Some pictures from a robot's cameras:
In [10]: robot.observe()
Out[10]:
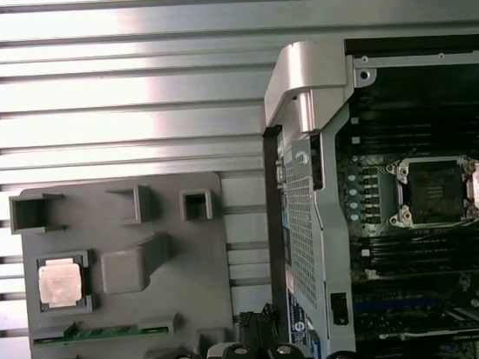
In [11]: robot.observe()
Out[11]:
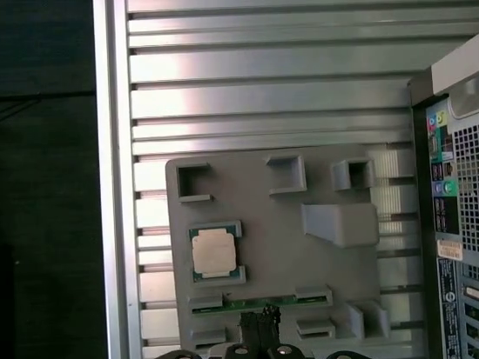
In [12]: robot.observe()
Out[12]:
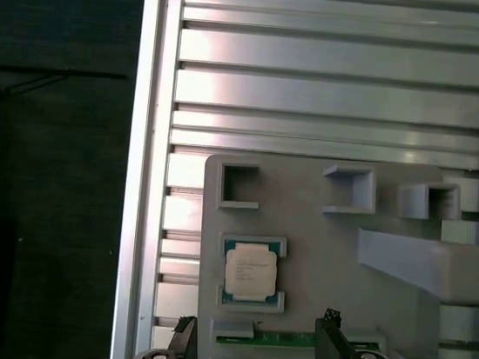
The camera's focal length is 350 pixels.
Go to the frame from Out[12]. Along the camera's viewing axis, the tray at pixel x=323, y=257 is 12 inches out.
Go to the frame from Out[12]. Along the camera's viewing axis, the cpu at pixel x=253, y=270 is 11 inches out.
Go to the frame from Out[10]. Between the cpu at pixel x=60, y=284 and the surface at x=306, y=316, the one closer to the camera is the surface at x=306, y=316.
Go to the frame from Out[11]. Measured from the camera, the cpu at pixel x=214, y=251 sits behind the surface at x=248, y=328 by 8 inches.
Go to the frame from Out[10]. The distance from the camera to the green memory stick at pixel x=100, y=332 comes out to 14 inches.
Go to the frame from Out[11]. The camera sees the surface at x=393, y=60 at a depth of 15 inches.
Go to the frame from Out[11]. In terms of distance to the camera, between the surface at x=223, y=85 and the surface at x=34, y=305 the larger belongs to the surface at x=34, y=305.
